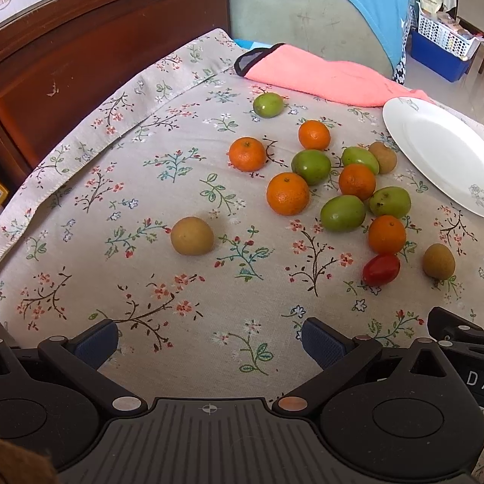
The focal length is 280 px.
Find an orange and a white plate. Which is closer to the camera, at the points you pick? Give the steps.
Orange: pixel (287, 195), depth ≈ 20.0 cm
White plate: pixel (441, 145), depth ≈ 24.7 cm
Comparison: 20.0 < 24.7
Closer to the camera: orange
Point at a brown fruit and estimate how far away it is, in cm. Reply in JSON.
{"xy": [384, 154], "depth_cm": 21.4}
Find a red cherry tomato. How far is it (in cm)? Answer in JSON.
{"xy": [382, 268], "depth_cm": 17.2}
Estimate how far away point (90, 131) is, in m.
0.266
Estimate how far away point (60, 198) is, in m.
0.263
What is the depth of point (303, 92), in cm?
31.3
